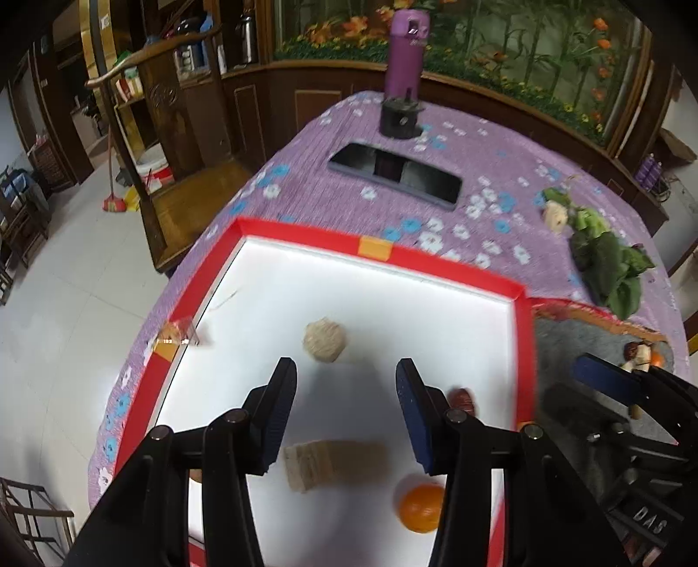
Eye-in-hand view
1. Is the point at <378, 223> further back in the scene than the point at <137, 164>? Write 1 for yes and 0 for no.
0
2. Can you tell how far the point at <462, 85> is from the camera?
It's 79.3 centimetres away.
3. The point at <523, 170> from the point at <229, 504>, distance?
Best guess: 53.7 centimetres.
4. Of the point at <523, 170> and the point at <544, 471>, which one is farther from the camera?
The point at <523, 170> is the farther one.
